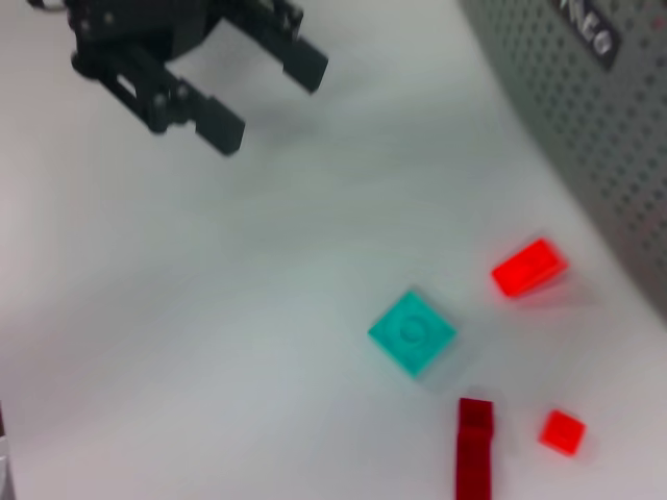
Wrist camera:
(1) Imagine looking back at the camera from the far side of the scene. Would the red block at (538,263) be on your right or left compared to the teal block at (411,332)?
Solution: left
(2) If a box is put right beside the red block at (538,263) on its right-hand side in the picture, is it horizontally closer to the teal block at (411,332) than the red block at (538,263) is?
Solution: no
